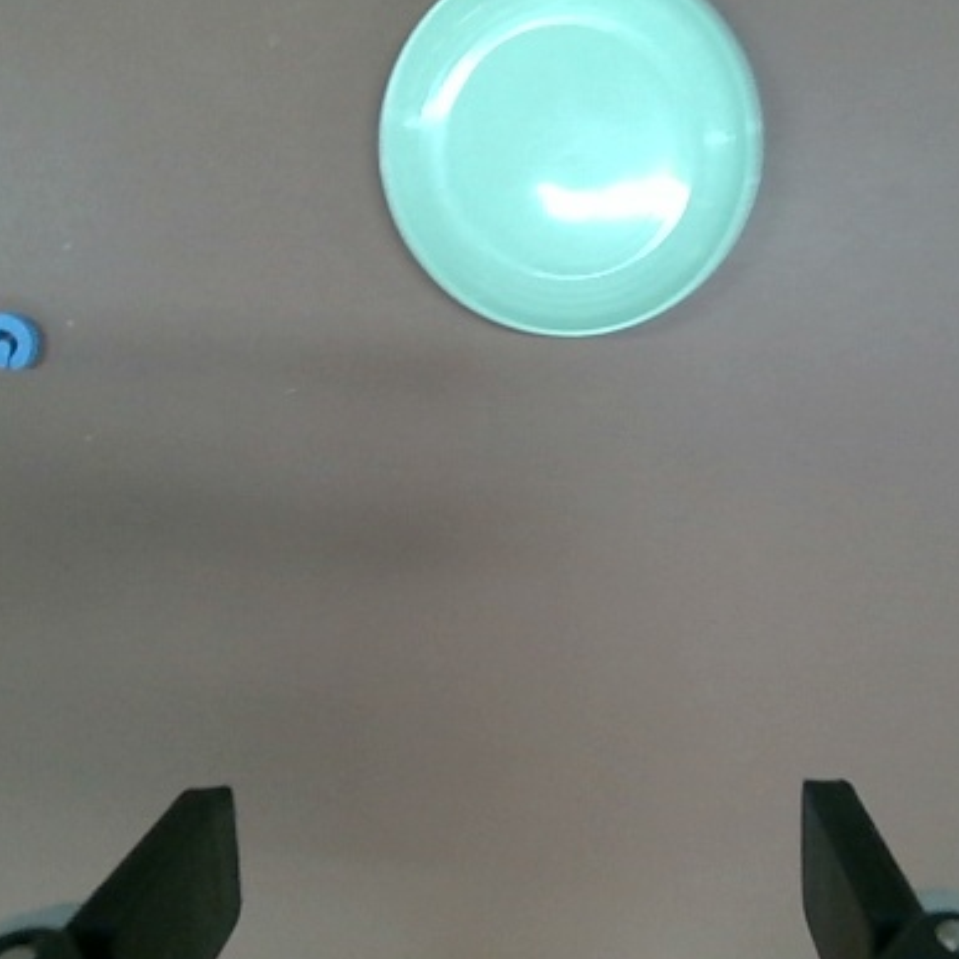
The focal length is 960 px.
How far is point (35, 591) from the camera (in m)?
0.57
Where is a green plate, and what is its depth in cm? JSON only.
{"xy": [573, 140], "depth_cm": 51.9}
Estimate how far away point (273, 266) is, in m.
0.54
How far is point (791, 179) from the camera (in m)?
0.53
